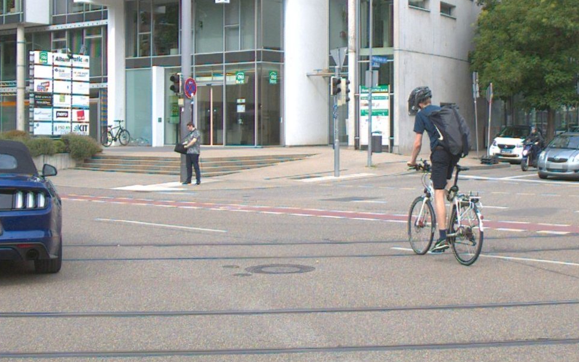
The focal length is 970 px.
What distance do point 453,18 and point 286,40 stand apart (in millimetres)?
8103

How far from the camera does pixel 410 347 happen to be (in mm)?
6753

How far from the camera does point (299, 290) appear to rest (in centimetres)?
922

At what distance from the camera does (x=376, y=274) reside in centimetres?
1025

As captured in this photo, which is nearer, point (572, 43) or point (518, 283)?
point (518, 283)

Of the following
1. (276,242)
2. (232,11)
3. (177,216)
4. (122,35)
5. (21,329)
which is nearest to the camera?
(21,329)

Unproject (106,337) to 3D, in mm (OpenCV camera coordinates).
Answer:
(-1321, 1074, 7061)

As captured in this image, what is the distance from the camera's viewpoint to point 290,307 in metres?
8.28

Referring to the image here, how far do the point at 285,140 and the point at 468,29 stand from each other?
11166 millimetres

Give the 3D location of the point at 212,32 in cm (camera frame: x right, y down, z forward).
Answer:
(-349, -640, 4327)

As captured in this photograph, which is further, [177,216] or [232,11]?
[232,11]

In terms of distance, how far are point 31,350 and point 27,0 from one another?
4432 cm

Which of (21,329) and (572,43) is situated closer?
(21,329)

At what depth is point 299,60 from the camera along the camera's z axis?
42790mm

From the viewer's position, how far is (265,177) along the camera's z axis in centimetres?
3153

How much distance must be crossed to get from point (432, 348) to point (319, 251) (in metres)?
5.69

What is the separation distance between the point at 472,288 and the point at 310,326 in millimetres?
2363

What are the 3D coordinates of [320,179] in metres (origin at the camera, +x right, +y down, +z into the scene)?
(1.00, -0.05, 30.63)

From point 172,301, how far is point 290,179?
73.1ft

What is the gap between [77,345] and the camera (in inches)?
273

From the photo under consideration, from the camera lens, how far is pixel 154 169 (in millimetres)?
33425

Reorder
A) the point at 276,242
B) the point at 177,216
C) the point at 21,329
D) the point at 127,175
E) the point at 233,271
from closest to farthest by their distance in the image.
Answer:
the point at 21,329 < the point at 233,271 < the point at 276,242 < the point at 177,216 < the point at 127,175

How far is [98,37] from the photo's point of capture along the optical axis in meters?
47.7
